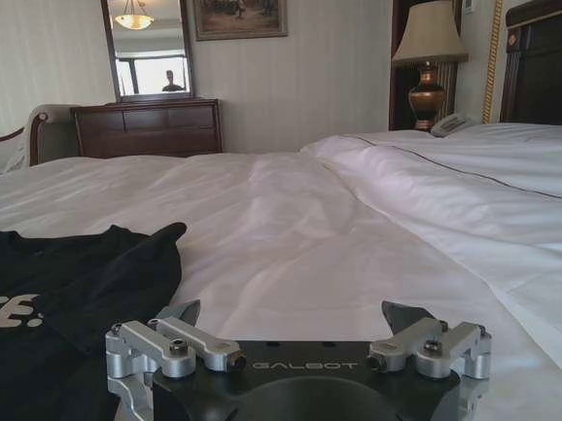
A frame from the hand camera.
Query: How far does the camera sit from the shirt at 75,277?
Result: ~47.8 centimetres
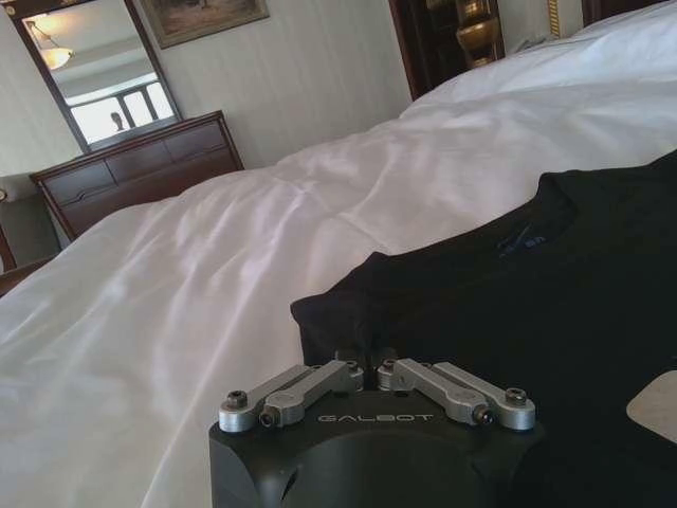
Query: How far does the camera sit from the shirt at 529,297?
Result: ~23.4 centimetres
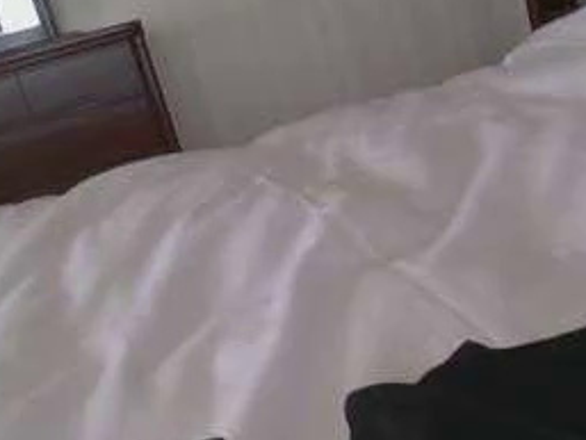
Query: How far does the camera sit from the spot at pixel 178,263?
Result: ~73.7 centimetres
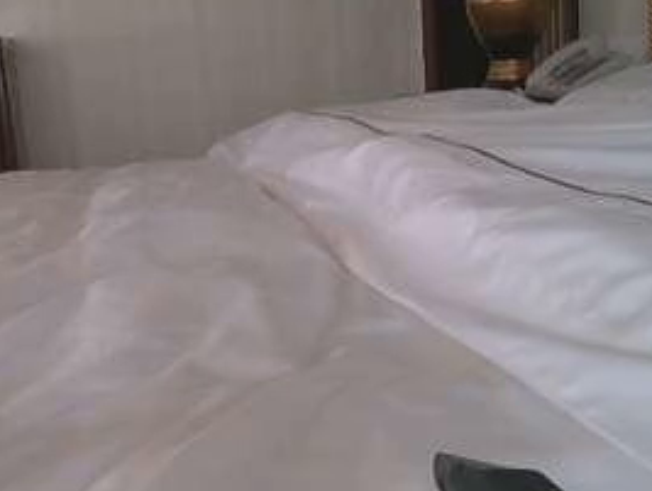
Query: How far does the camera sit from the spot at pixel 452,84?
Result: ~373.0 centimetres
